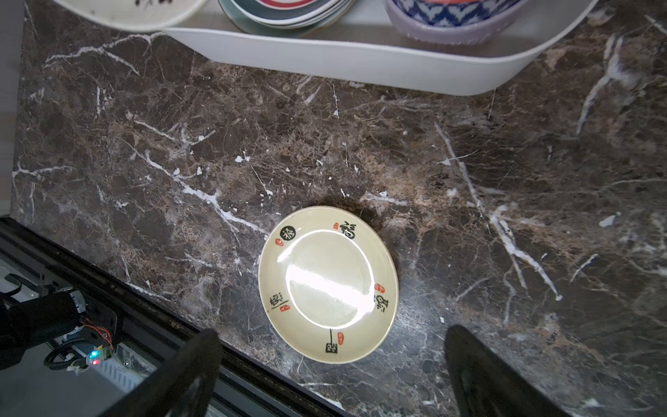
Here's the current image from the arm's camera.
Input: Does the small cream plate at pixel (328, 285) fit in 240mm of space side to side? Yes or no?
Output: Yes.
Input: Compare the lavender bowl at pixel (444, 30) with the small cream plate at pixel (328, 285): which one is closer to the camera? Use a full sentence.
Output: Comparing the lavender bowl at pixel (444, 30) and the small cream plate at pixel (328, 285), the smaller distance from the camera belongs to the lavender bowl.
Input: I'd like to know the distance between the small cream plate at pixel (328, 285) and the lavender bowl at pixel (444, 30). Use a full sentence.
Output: The real-world distance between the small cream plate at pixel (328, 285) and the lavender bowl at pixel (444, 30) is approximately 8.8in.
